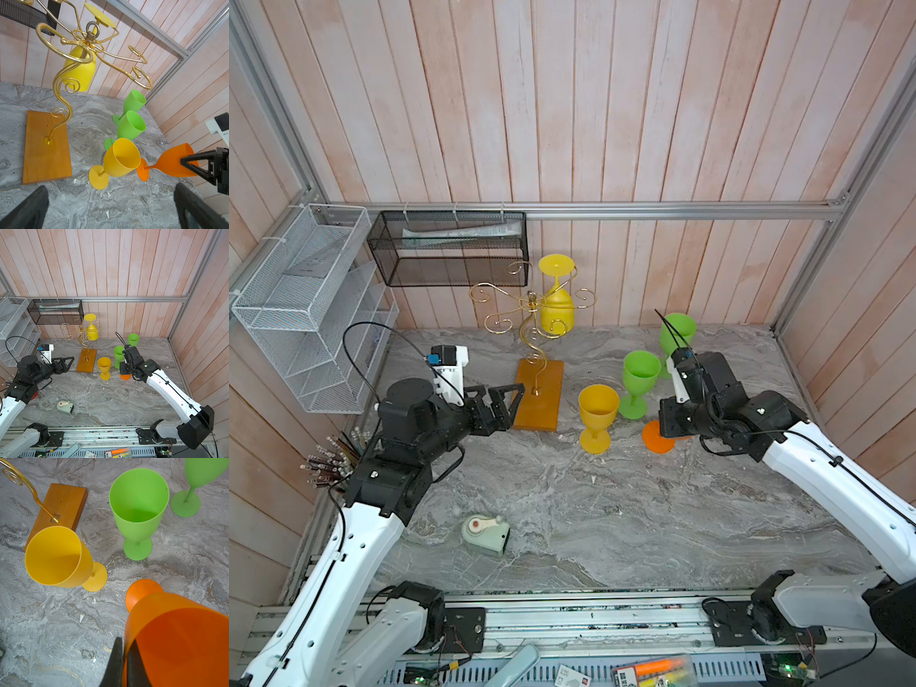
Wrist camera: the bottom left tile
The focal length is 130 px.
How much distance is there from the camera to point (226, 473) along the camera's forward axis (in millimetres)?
323

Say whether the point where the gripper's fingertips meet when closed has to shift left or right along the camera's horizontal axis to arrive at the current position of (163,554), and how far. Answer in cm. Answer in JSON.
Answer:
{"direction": "right", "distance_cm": 11.8}

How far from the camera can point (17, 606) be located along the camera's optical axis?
0.37 m

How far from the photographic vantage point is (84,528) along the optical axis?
378 millimetres

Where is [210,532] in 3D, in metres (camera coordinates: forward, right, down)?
(0.303, 0.240, -0.094)

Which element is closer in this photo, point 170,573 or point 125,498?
point 125,498

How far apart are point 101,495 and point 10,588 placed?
1.205 ft

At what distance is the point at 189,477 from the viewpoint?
0.23 m

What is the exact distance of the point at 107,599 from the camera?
0.32 metres

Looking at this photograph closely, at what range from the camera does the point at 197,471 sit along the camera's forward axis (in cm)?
21.3

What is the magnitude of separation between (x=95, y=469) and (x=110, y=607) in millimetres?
404

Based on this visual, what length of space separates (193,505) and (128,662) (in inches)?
15.05

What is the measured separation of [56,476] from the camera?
0.44 m

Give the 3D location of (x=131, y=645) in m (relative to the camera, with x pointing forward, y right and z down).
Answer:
(0.082, 0.011, 0.044)

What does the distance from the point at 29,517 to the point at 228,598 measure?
1.934 feet

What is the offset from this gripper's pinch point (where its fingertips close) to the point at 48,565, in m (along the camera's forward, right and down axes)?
(0.128, -0.117, -0.062)

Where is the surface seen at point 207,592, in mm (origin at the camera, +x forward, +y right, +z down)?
(280, 215, 43)

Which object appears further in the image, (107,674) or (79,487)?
(79,487)

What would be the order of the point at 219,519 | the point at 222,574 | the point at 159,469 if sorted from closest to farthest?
the point at 222,574 < the point at 219,519 < the point at 159,469

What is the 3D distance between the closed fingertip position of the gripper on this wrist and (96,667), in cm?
25.9

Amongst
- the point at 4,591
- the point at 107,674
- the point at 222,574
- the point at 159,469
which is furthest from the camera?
the point at 4,591

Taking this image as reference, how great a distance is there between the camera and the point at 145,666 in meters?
0.11

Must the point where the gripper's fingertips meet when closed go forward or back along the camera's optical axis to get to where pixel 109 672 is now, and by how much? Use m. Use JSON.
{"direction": "back", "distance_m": 0.030}

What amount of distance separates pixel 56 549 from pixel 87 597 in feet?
0.48

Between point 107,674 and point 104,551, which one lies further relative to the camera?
point 104,551

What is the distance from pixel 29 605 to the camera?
36.6 cm

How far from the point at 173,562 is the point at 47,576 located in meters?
0.27
